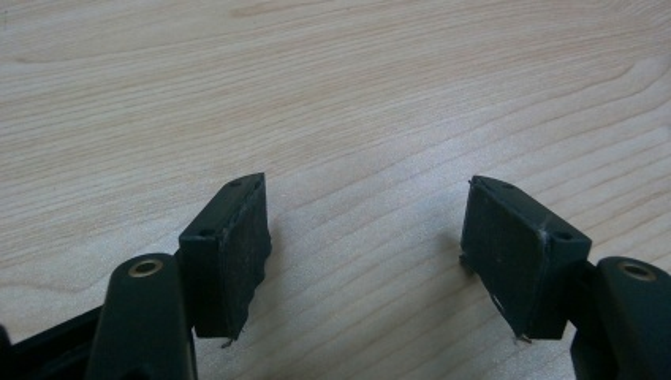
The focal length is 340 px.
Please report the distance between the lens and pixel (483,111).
5.2 inches.

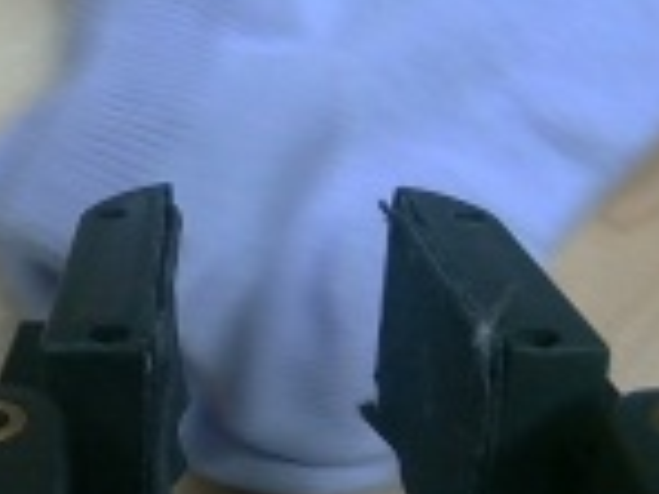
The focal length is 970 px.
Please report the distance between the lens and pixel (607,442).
2.9 inches.

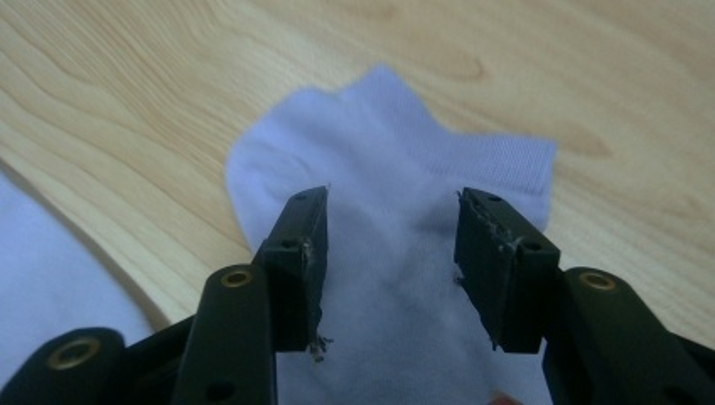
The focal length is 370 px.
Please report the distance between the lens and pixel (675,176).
5.0 inches.

